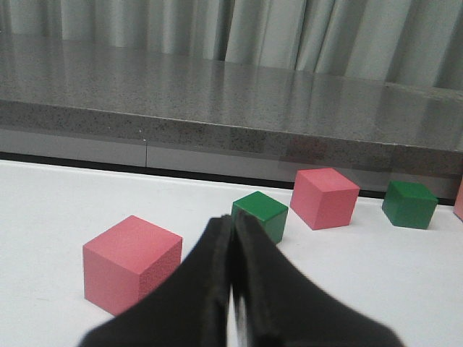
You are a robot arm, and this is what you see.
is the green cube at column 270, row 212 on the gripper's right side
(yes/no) Yes.
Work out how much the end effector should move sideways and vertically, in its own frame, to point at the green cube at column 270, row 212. 48 mm right, 128 mm down.
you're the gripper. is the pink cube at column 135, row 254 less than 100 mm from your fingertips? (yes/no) No.
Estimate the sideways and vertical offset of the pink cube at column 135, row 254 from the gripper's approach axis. 78 mm left, 108 mm down.
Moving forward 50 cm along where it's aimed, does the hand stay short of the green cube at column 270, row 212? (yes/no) No.
